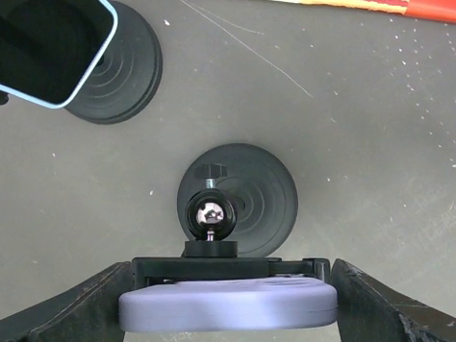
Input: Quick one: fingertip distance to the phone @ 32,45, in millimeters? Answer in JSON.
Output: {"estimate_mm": 165}
